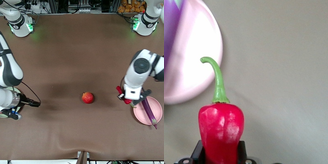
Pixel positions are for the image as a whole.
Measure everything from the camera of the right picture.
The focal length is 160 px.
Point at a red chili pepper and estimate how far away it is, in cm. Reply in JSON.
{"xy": [220, 135], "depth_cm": 13.1}
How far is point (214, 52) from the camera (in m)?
0.281
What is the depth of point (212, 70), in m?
0.284
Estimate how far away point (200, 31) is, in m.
0.290
